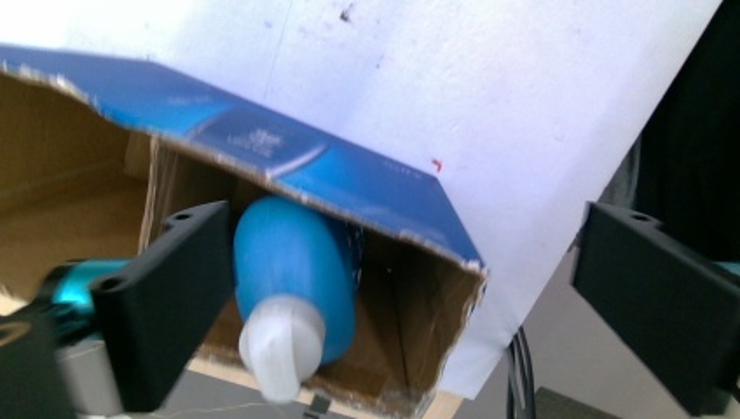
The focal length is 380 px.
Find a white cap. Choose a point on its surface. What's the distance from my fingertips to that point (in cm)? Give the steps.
Where the fingertips would meet: at (402, 234), depth ~ 11.4 cm
White cap: at (281, 339), depth ~ 13.9 cm
Forward = object depth - fingertip depth = 13.9 - 11.4 = 2.5 cm
Right of the fingertips ~ -4.2 cm
Down from the fingertips ~ 4.0 cm
Distance = sqrt(forward**2 + right**2 + down**2) = sqrt(2.5**2 + (-4.2)**2 + 4.0**2) = 6.3 cm
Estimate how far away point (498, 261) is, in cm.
34.8
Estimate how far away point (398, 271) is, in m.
0.324
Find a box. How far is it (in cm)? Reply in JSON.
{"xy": [234, 152], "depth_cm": 16.3}
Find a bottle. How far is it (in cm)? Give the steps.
Pixel: (297, 247)
Edges: (297, 205), (297, 393)
Span in the image = 393 - 205 = 188 px
Real span ~ 7.7 cm
Depth = focal length * real span / span in the image = 380 * 7.7 / 188 = 15.6 cm
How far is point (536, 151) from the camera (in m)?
0.315
